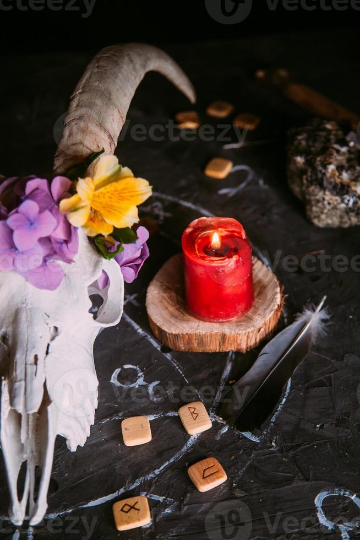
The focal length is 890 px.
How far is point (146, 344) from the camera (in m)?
0.75
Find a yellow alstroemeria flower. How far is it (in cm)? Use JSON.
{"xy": [105, 198], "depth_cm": 61.3}
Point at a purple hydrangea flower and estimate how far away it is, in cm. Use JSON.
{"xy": [129, 258], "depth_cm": 66.9}
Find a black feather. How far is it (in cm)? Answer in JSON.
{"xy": [271, 373], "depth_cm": 70.6}
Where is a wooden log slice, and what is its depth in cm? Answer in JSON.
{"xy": [210, 333], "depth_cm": 71.7}
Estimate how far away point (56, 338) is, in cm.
62.2
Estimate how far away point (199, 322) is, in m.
0.72
